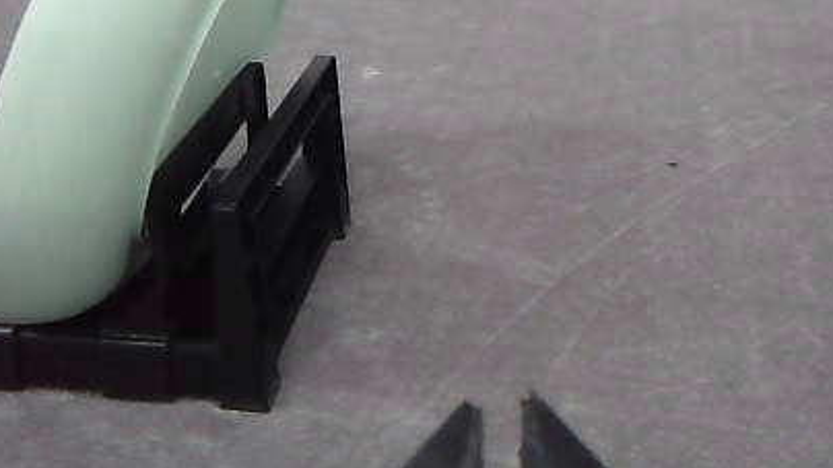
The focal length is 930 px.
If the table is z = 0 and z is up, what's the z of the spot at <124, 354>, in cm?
It's 1.8cm up.
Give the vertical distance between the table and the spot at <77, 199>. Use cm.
It's 9.1cm up.
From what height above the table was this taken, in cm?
The camera is at 21.4cm.
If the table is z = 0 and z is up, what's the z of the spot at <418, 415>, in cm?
It's 0.0cm up.
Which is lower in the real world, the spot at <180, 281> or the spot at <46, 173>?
The spot at <180, 281> is lower.
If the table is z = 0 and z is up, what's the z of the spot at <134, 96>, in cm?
It's 11.6cm up.
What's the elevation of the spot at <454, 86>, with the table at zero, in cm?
Its height is 0.0cm.
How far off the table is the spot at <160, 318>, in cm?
Its height is 2.8cm.
